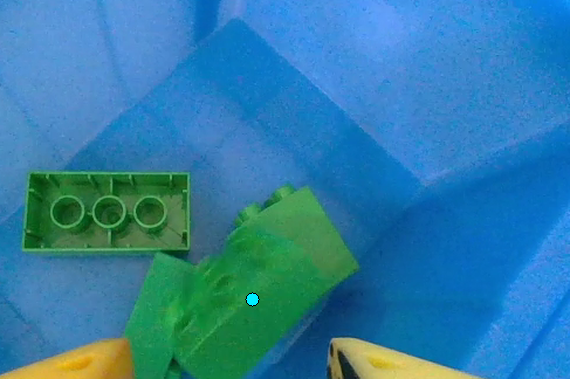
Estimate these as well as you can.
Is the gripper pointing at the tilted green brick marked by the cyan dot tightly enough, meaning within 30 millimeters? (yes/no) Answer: Yes
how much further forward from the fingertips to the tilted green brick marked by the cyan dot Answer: 38 millimeters
